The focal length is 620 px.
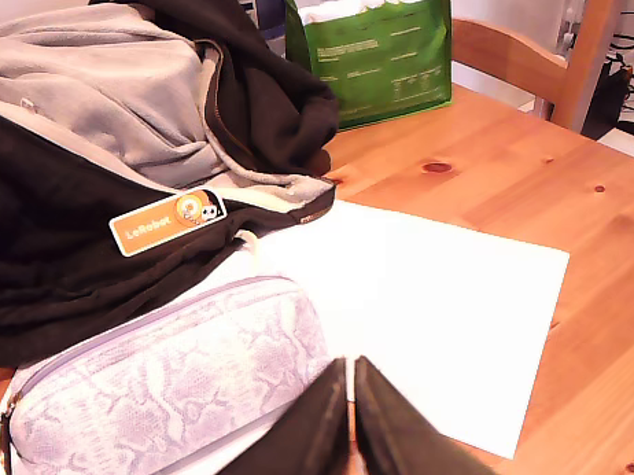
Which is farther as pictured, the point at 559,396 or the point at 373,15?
the point at 373,15

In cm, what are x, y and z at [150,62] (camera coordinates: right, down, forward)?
(-15.4, -16.1, 57.8)

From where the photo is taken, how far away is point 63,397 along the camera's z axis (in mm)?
339

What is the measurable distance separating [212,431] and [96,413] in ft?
0.230

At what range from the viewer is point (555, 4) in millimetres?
1264

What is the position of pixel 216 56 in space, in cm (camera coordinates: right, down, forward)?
(-9.8, -17.5, 60.7)

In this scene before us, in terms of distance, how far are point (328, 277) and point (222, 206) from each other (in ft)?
0.436

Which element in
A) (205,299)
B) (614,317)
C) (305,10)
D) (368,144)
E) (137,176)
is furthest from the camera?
(368,144)

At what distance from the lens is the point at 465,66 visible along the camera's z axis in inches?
35.34

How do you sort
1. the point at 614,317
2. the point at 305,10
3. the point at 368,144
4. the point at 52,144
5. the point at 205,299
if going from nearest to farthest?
the point at 205,299, the point at 614,317, the point at 52,144, the point at 305,10, the point at 368,144

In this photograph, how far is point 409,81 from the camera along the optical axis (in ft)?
2.297

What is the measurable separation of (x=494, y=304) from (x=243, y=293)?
0.687 ft

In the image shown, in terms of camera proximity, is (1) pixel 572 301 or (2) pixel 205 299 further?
(1) pixel 572 301

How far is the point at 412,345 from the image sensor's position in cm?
45.4

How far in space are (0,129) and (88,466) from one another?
28.0cm

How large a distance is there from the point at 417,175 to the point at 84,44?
1.145ft

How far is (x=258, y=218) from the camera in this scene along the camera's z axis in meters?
0.555

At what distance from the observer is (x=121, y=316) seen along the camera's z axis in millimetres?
480

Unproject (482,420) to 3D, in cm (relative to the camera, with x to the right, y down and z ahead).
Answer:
(10.7, 11.9, 40.1)

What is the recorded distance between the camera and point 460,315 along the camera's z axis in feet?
1.554

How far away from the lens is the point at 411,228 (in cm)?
55.9

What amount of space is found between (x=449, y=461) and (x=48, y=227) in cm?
51.3
